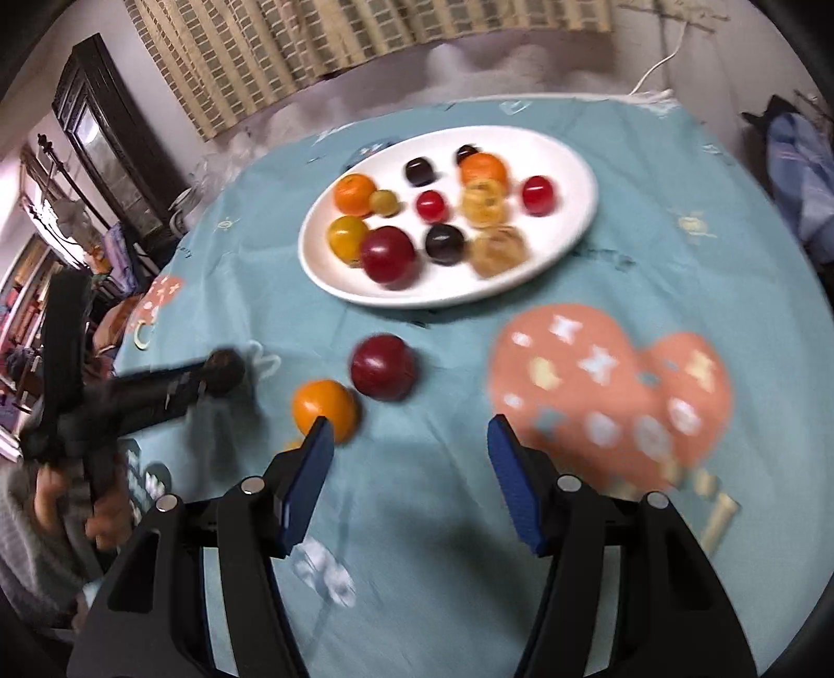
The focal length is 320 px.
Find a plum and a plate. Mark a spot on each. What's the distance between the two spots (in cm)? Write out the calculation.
Plum: pixel (383, 367), depth: about 17.1 cm
Plate: pixel (574, 171), depth: about 21.1 cm
Offset in the image plane: about 21.1 cm
Depth offset = 21.1 - 17.1 = 4.0 cm
Straight-line distance = sqrt(offset in the image plane^2 + depth offset^2) = sqrt(21.1^2 + 4.0^2) = 21.5 cm
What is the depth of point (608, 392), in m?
0.145
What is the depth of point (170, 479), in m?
0.210
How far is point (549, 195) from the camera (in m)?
0.208
